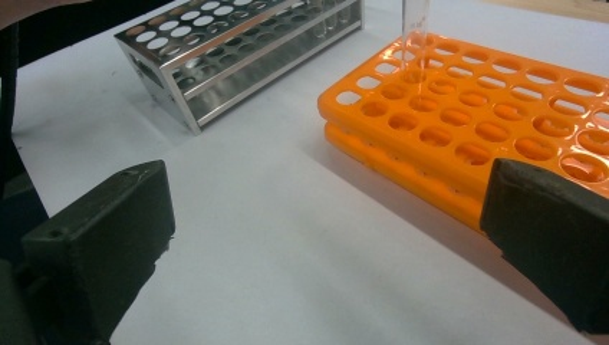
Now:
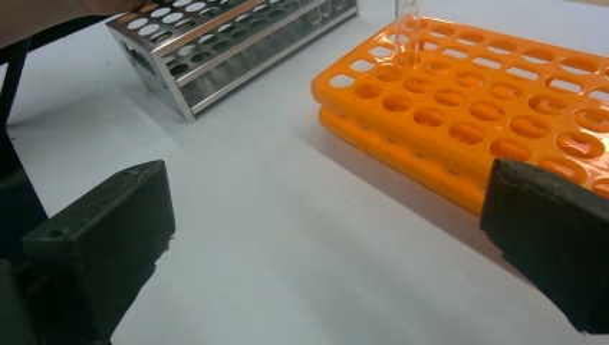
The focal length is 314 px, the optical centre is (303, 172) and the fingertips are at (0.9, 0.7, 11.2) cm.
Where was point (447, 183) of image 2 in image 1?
[452, 201]
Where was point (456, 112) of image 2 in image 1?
[461, 132]
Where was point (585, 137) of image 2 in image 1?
[588, 159]
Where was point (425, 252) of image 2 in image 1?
[431, 270]
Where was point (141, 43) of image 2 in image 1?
[150, 57]
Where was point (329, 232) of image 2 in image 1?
[334, 246]
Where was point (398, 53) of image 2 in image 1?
[403, 71]
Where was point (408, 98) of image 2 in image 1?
[414, 117]
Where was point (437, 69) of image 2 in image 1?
[442, 88]
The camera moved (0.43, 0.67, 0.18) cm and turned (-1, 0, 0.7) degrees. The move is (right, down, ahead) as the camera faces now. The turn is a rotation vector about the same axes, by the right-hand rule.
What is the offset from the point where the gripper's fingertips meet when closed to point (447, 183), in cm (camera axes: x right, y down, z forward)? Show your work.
Match in image 1: (452, 201)
Lens distortion: small
Corrected for the turn = (452, 201) rotated by (1, 0, -0.7) degrees = (452, 194)
Disparity in y = 194 - 183 = 11 px
Pixels from centre = 194 - 172 = 22 px
Depth = (focal length · move down - pixels from centre · move ahead) / disparity = (314 · 0.67 - 22 · 0.18) / 11 = (210.38 - 3.96) / 11 = 206.42 / 11 = 18.8 cm
Right of the camera = (x - centre x) · depth / focal length = (447 - 303) · 18.8 / 314 = 8.6 cm
Down from the camera = (y - centre y) · depth / focal length = (183 - 172) · 18.8 / 314 = 0.7 cm
Offset = (right, down, depth) - fingertips = (8.6, 0.7, 18.8) - (0.9, 0.7, 11.2) = (7.7, 0.0, 7.6) cm
Would closing now pinch that exact spot? no
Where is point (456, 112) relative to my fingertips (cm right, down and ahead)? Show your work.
Match in image 1: (461, 132)
Lens distortion: small
Corrected for the turn = (461, 132) rotated by (1, 0, -0.7) degrees = (461, 124)
Disparity in y = 124 - 112 = 12 px
Pixels from centre = 124 - 172 = -48 px
Depth = (focal length · move down - pixels from centre · move ahead) / disparity = (314 · 0.67 - (-48) · 0.18) / 12 = (210.38 - (-8.64)) / 12 = 219.02 / 12 = 18.3 cm
Right of the camera = (x - centre x) · depth / focal length = (456 - 303) · 18.3 / 314 = 8.9 cm
Down from the camera = (y - centre y) · depth / focal length = (112 - 172) · 18.3 / 314 = -3.5 cm
Offset = (right, down, depth) - fingertips = (8.9, -3.5, 18.3) - (0.9, 0.7, 11.2) = (8.0, -4.2, 7.1) cm
Would closing now pinch that exact spot? no
